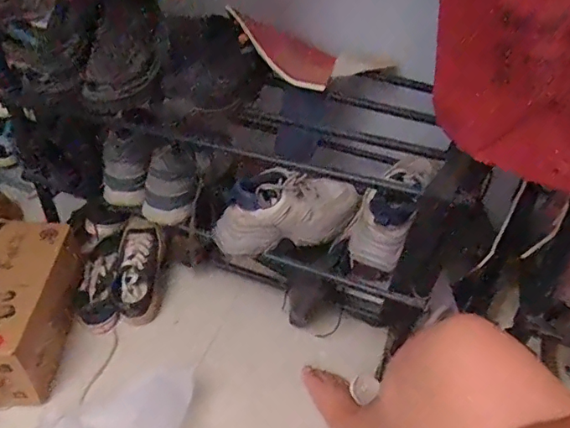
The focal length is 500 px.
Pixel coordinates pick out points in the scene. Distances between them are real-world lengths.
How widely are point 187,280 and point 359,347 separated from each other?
394 millimetres

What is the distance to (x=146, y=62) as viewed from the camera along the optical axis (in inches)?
31.12

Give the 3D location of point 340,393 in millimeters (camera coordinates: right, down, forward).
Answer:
(100, 321, 888)

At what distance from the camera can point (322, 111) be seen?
81.8 centimetres

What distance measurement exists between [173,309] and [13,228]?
13.58 inches

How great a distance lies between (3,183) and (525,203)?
3.855 ft

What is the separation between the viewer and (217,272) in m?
1.036

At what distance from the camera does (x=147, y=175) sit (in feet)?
2.814

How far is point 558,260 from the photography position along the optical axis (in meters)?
0.691

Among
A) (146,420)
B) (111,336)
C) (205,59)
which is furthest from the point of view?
(111,336)

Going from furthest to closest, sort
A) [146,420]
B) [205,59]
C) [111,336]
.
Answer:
[111,336] → [146,420] → [205,59]

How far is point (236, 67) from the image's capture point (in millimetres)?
809

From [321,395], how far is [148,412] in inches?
12.38

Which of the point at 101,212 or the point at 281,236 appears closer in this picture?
the point at 281,236

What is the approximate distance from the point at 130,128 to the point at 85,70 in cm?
11.6

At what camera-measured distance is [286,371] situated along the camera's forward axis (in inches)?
39.82

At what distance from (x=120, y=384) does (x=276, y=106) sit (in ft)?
1.927

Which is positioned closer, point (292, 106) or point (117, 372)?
point (292, 106)

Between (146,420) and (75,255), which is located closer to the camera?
(146,420)

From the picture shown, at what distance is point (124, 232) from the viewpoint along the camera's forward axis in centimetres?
103.6

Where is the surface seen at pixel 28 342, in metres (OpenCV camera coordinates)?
(-0.436, 0.218, 0.839)

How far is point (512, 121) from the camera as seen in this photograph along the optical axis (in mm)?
492

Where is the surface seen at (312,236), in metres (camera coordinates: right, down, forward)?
(0.046, 0.037, 0.834)
